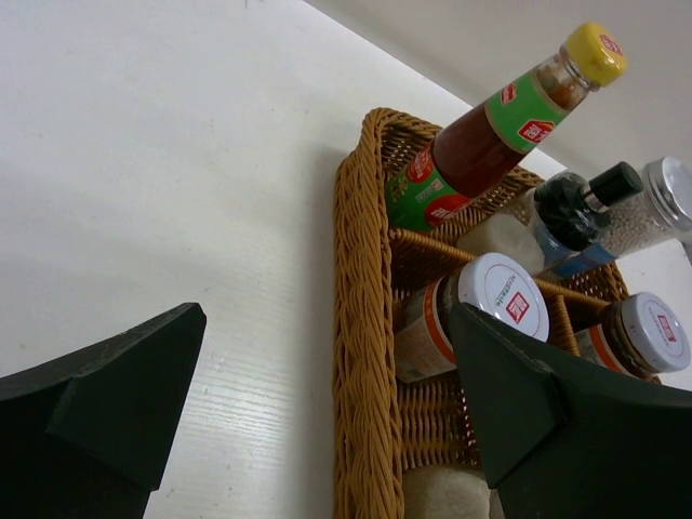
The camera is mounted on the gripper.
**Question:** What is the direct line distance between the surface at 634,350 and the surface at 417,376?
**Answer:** around 16.9 cm

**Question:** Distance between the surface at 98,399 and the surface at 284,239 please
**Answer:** around 22.2 cm

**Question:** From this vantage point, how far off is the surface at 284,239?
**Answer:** around 30.4 cm

